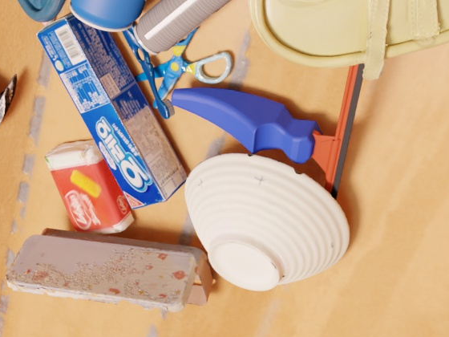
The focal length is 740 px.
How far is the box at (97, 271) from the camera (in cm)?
84.9
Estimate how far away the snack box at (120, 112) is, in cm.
80.7
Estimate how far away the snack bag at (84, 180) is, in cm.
88.7
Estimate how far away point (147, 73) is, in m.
0.78
